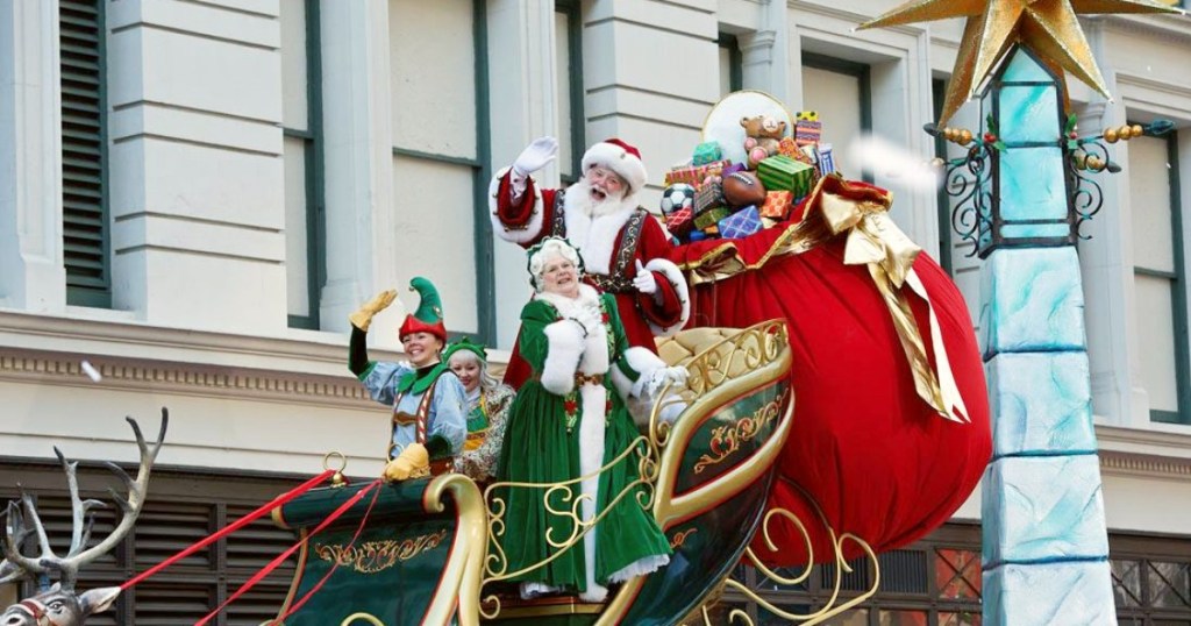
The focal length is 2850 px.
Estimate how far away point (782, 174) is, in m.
14.797
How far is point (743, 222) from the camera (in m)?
14.648
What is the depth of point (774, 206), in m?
14.656
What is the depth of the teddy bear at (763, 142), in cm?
1501.6
